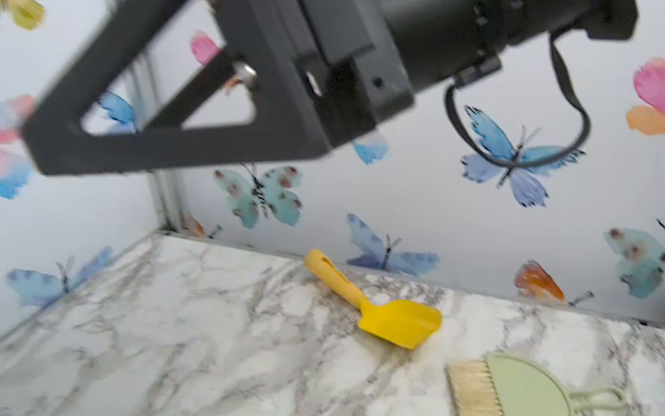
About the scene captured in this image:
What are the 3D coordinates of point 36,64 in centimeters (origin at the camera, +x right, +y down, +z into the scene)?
(-32.9, -15.5, 63.0)

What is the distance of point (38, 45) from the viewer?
628 mm

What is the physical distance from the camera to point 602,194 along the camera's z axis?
0.556m

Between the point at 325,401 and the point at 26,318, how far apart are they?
0.397m

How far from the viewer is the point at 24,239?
25.79 inches

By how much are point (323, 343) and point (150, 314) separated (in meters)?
0.205

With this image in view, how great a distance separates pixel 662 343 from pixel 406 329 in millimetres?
270

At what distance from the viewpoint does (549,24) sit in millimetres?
159

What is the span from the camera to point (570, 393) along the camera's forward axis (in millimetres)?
462

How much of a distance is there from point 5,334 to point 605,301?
0.705m

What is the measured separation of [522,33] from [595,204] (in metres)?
0.480

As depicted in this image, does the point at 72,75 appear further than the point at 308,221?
No

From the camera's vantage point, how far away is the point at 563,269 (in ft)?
2.030

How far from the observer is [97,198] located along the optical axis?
0.728 metres

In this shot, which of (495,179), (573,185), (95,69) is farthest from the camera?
(495,179)

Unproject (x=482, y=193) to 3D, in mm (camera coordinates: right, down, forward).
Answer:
(191, -17, 621)

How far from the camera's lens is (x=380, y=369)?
518mm

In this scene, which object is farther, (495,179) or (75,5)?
(75,5)

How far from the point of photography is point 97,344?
0.588 m

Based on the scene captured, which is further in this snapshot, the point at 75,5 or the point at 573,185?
the point at 75,5

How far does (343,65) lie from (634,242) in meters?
0.561

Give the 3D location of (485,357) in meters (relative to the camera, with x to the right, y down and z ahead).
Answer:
(0.157, 0.140, 0.507)

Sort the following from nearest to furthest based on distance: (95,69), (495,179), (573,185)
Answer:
(95,69)
(573,185)
(495,179)
